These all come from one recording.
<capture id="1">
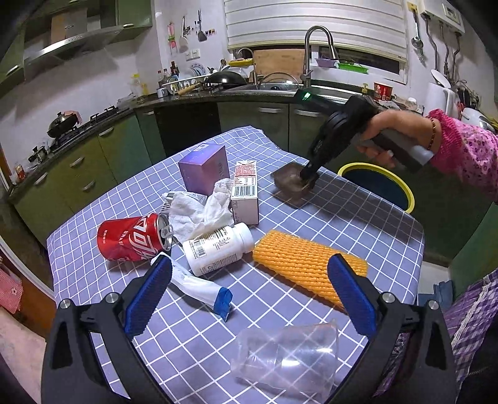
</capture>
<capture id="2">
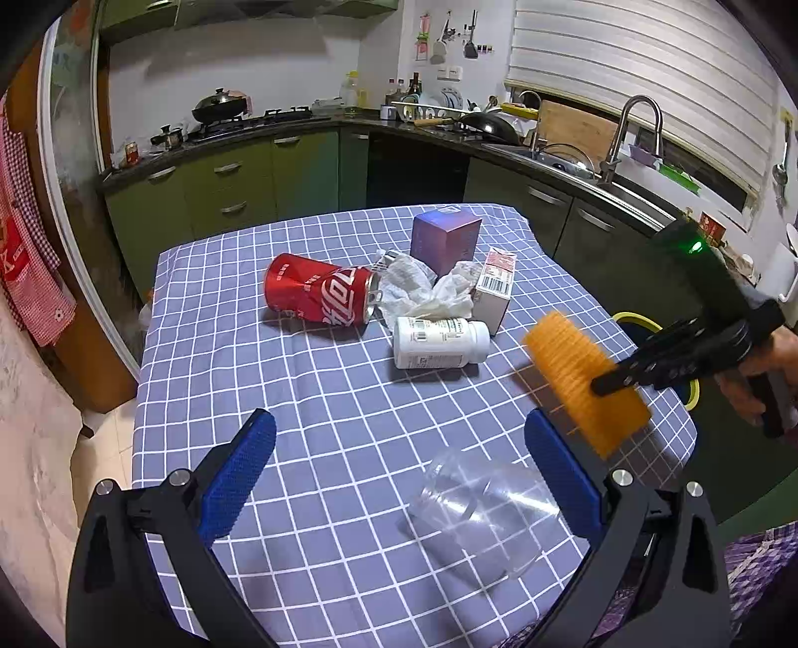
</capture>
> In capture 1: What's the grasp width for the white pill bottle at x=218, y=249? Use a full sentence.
Measured across, the white pill bottle at x=218, y=249 comes to 45 millimetres.
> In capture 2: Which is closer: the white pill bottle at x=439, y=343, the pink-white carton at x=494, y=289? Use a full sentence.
When the white pill bottle at x=439, y=343 and the pink-white carton at x=494, y=289 are compared by distance to the camera, the closer is the white pill bottle.
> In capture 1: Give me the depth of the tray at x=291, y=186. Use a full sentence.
The estimated depth of the tray at x=291, y=186 from the camera is 321 millimetres.
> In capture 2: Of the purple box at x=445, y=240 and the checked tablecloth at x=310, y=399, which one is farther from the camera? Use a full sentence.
Comparing how far the checked tablecloth at x=310, y=399 and the purple box at x=445, y=240 are from the camera, the farther is the purple box.
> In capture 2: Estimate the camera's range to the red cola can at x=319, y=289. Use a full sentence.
The red cola can at x=319, y=289 is at a depth of 285 millimetres.
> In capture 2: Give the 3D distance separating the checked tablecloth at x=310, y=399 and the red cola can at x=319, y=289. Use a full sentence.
As the crow flies, the checked tablecloth at x=310, y=399 to the red cola can at x=319, y=289 is 103 millimetres.
